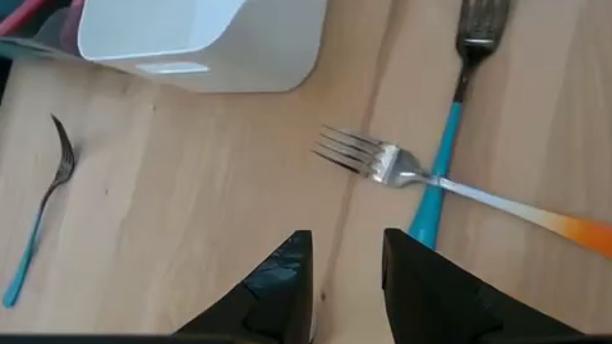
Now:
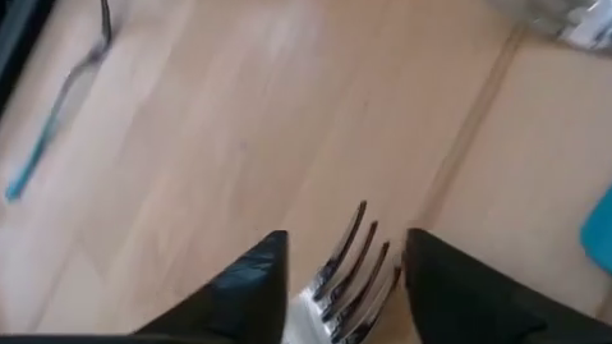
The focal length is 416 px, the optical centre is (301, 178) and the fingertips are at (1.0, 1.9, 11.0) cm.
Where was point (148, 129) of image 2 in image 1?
[135, 233]
